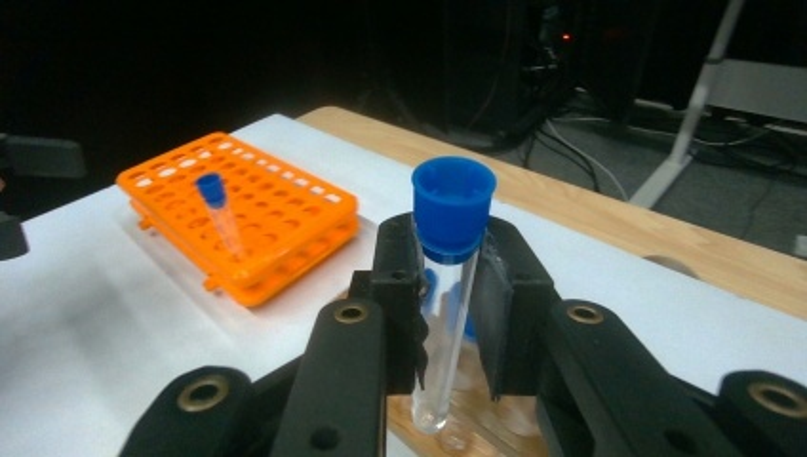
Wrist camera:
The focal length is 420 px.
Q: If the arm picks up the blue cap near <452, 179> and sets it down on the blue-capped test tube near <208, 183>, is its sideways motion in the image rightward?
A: no
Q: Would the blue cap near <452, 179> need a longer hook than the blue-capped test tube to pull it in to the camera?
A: no
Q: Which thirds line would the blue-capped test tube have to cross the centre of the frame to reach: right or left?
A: right
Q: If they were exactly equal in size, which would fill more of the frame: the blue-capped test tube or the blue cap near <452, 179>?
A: the blue cap
